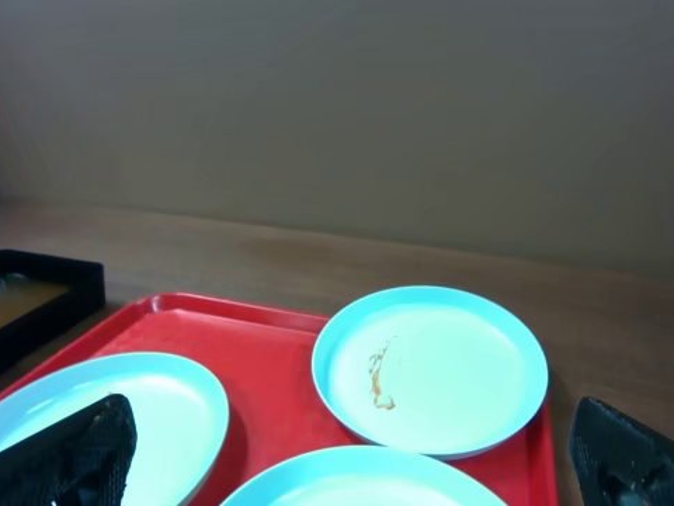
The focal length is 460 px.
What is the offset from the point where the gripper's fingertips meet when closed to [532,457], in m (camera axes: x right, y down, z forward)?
(0.130, 0.104, 0.209)

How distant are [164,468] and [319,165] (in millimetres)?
449

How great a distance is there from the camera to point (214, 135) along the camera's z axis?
698mm

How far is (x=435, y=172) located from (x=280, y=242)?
0.241 m

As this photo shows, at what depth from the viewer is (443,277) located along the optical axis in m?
0.551

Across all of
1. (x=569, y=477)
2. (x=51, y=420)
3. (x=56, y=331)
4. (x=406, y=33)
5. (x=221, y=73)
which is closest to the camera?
(x=569, y=477)

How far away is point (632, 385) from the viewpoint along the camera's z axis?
369 mm

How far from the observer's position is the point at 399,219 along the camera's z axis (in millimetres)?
646

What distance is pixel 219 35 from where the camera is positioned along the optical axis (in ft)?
2.061

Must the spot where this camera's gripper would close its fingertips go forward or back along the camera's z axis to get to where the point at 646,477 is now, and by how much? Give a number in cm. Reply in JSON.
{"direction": "back", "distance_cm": 2.5}

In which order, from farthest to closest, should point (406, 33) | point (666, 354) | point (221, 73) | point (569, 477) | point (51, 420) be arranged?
point (221, 73) > point (406, 33) > point (666, 354) > point (51, 420) > point (569, 477)

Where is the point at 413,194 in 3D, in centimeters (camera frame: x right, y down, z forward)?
(10.6, -8.0, 62.3)

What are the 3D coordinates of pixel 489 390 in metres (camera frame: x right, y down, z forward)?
(0.123, 0.110, 0.363)

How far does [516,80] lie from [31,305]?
604 mm

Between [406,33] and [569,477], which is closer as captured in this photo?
[569,477]

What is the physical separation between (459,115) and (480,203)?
116 mm

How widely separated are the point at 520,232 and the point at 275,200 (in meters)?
0.357

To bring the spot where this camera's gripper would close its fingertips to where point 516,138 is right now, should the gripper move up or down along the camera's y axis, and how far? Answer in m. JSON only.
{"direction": "up", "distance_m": 0.174}

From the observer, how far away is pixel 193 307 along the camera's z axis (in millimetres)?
490

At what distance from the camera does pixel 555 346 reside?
0.422m

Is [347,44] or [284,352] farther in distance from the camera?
[347,44]

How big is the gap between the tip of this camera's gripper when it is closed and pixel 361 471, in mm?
219

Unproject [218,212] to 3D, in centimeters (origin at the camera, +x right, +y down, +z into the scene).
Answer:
(-19.4, -6.6, 75.4)

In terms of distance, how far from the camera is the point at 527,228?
1.922ft

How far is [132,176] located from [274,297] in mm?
426

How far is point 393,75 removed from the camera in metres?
0.567
